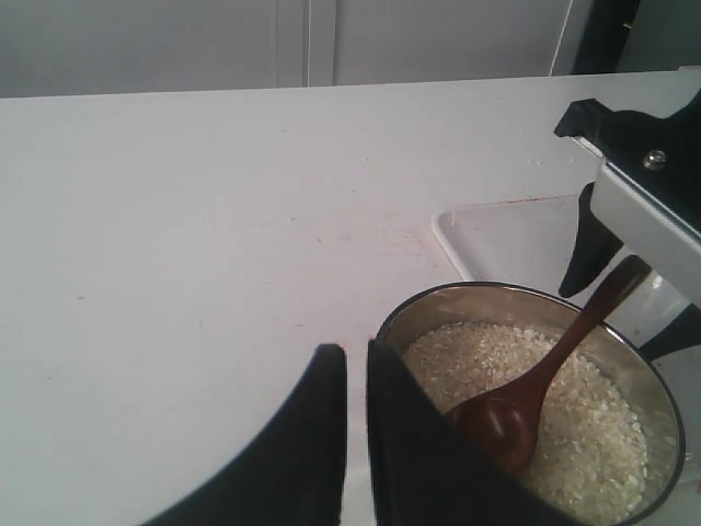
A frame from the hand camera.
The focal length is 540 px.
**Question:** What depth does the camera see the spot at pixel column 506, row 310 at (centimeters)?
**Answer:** 36.1 cm

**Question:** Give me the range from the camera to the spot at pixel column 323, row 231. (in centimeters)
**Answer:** 49.9 cm

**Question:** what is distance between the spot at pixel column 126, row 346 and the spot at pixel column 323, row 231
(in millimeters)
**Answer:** 195 mm

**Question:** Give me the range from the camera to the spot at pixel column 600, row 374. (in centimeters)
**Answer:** 33.6 cm

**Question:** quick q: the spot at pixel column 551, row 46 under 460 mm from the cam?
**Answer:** no

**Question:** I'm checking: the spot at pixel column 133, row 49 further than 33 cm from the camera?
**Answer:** yes

